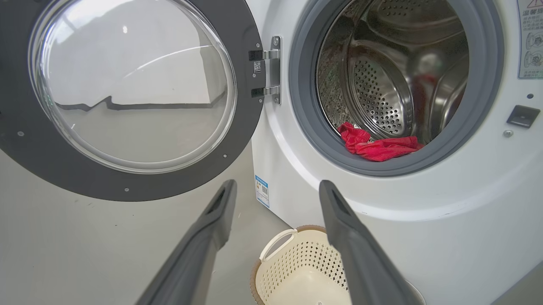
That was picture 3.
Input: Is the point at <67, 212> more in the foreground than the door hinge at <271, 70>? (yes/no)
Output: no
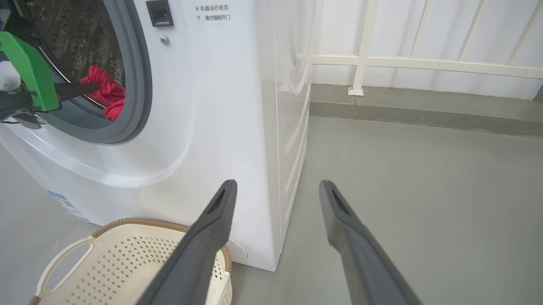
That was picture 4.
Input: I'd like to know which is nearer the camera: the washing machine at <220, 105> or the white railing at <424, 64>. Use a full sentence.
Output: Weighing the washing machine at <220, 105> against the white railing at <424, 64> for camera distance, the nearer is the washing machine.
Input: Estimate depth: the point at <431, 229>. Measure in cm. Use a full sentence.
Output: Measured from the camera, the point at <431, 229> is 52.6 cm away.
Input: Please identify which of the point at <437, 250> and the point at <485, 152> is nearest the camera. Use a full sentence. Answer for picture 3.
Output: Of the two, the point at <437, 250> and the point at <485, 152>, the one nearest the camera is the point at <485, 152>.
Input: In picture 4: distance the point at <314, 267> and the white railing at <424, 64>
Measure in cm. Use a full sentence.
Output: Taking depth into account, the point at <314, 267> and the white railing at <424, 64> are 99.5 cm apart.
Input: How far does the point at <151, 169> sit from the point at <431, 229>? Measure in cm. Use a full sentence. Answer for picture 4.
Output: The vector from the point at <431, 229> to the point at <151, 169> has a length of 65.7 cm.
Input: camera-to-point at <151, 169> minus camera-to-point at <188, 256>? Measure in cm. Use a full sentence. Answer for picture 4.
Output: The additional distance from the camera to the point at <151, 169>, beyond the point at <188, 256>, is 27.7 cm.
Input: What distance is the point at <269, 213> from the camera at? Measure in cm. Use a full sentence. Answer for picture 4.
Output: Seen from the camera, the point at <269, 213> lies at a depth of 31.1 cm.
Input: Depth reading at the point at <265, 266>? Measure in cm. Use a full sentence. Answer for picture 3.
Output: From where the picture was taken, the point at <265, 266> is about 44.9 cm away.
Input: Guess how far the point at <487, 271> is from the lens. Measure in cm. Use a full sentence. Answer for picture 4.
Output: The camera is separated from the point at <487, 271> by 43.4 cm.
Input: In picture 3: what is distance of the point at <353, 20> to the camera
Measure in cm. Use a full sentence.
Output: Relative to the camera, the point at <353, 20> sits at a depth of 62.0 cm.
